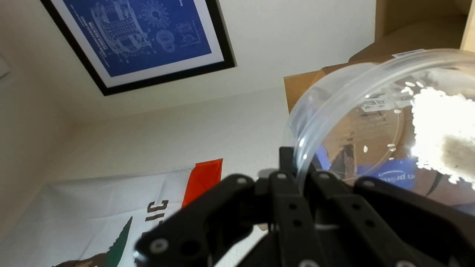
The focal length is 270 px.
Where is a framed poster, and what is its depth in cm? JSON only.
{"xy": [148, 35], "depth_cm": 129.9}
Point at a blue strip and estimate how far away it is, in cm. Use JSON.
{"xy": [387, 175], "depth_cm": 19.8}
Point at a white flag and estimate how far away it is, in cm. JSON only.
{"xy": [100, 207], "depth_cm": 105.3}
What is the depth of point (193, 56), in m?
1.35
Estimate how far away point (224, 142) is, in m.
1.18
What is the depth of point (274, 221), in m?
0.10
